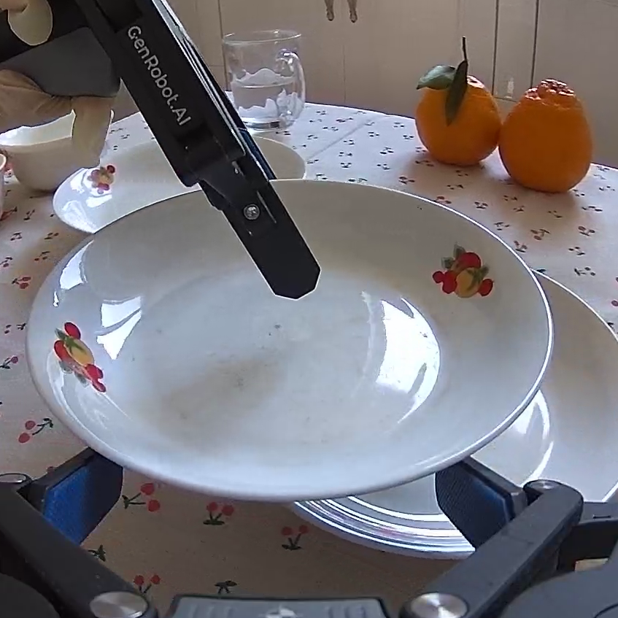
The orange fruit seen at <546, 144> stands eight centimetres high.
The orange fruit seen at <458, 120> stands eight centimetres high.
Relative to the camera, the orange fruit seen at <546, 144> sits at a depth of thirty-eight centimetres.
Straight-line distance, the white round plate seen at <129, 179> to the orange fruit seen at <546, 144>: thirty-four centimetres.
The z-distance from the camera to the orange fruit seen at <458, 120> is forty-two centimetres.
